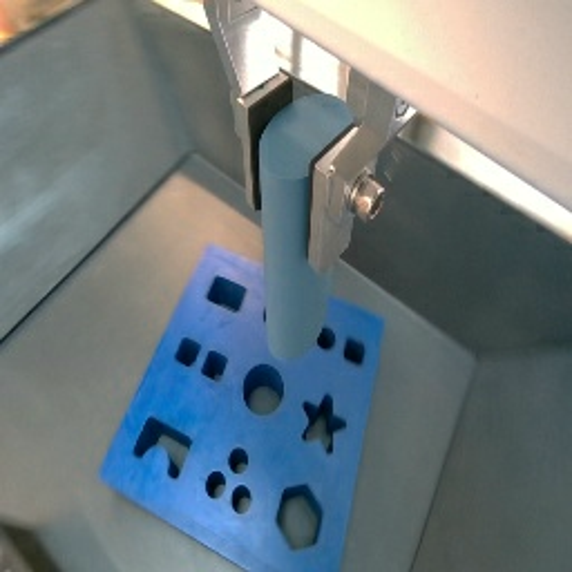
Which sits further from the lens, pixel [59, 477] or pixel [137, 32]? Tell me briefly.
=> Pixel [137, 32] is deeper.
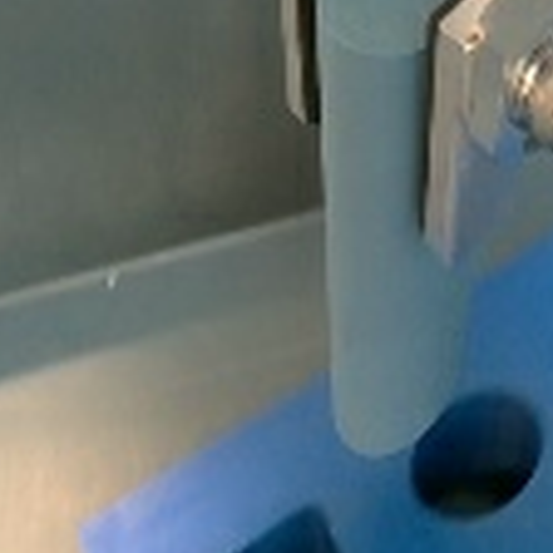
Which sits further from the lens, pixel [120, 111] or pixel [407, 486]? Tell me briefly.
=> Pixel [120, 111] is deeper.
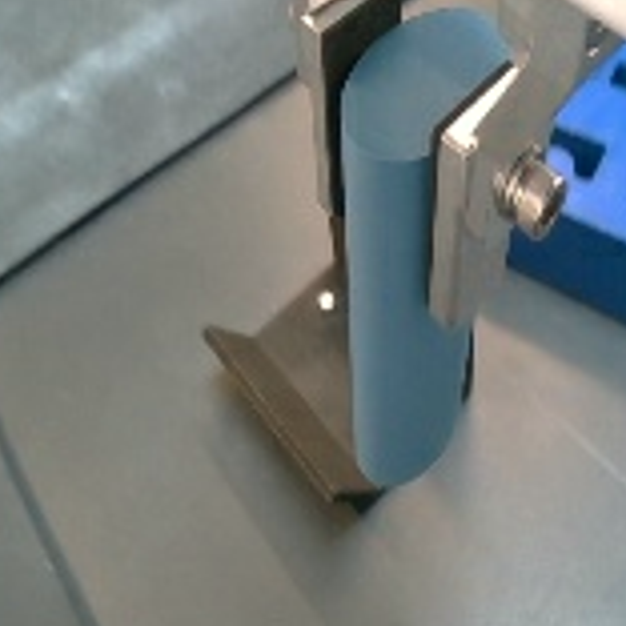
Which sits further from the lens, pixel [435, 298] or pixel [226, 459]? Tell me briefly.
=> Pixel [226, 459] is deeper.
